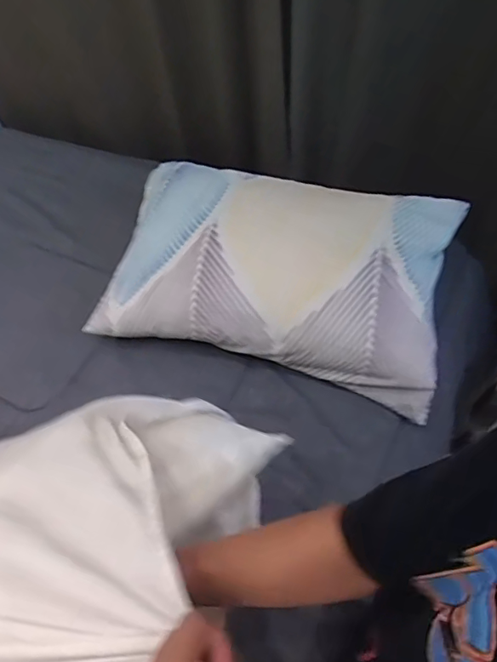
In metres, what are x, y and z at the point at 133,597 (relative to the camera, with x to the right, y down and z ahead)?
(-0.079, 0.183, 0.351)

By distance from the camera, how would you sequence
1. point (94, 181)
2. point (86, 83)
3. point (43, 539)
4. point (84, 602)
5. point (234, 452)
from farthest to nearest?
1. point (86, 83)
2. point (94, 181)
3. point (234, 452)
4. point (43, 539)
5. point (84, 602)

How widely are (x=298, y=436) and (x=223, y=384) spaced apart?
0.527 feet

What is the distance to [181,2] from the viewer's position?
102.7 cm

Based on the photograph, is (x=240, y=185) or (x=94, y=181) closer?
(x=240, y=185)

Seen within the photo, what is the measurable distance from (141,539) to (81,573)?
0.05m

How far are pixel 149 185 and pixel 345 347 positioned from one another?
0.54 m

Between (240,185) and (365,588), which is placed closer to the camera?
(365,588)

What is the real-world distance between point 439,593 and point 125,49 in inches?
50.03

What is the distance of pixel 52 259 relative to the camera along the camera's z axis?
1109 mm

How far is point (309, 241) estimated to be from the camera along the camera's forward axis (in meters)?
0.87

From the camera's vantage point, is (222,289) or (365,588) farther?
(222,289)

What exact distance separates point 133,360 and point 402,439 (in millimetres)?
495

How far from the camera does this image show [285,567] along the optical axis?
43.0cm

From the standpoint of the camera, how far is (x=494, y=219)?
3.703ft

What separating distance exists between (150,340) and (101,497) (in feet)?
1.75

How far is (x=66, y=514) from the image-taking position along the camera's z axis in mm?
419

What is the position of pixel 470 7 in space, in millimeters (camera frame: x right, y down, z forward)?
(201, -294, 464)

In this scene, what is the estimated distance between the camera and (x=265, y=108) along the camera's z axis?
3.807 feet

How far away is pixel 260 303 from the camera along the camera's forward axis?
87.6 cm

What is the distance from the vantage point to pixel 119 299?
3.012 feet

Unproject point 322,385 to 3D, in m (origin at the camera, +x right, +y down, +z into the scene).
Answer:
(0.129, 0.093, 0.882)

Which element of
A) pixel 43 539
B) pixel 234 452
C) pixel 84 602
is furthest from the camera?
pixel 234 452
